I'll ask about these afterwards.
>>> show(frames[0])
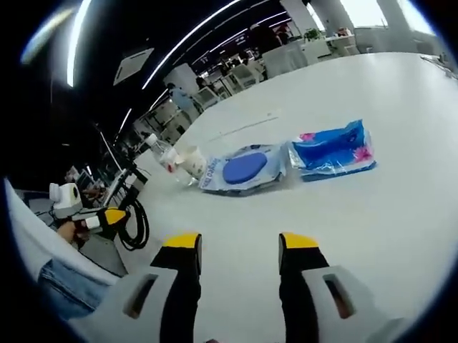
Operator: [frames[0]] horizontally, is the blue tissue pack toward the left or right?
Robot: right
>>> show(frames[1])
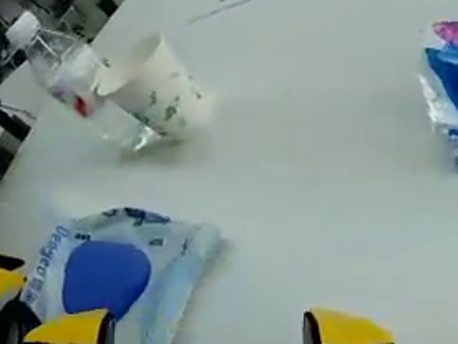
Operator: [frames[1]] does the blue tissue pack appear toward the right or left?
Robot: left
